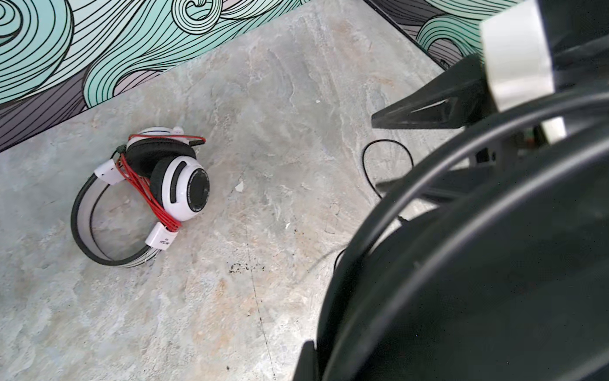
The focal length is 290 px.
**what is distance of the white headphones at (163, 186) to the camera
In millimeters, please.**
444 millimeters from the camera.

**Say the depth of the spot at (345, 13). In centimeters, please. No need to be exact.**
76 centimeters, roughly.

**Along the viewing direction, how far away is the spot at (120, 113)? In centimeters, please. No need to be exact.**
Looks like 60 centimeters.

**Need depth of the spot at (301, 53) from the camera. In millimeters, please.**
Close to 695 millimeters.

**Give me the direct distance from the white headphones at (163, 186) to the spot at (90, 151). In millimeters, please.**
Close to 233 millimeters.

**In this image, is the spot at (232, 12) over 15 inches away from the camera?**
Yes.

